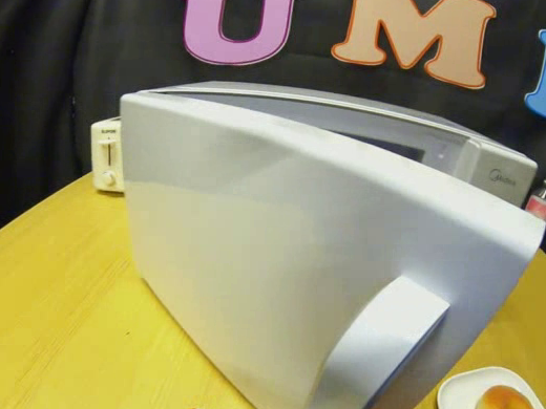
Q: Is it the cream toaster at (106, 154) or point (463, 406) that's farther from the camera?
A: The cream toaster at (106, 154).
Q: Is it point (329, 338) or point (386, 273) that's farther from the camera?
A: Point (329, 338).
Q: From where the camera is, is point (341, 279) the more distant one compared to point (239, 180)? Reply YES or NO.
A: NO.
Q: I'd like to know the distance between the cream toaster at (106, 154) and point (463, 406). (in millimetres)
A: 708 millimetres.
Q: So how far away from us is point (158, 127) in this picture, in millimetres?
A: 230 millimetres.
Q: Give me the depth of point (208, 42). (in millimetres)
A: 733 millimetres.
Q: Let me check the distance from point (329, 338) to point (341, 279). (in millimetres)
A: 38 millimetres.
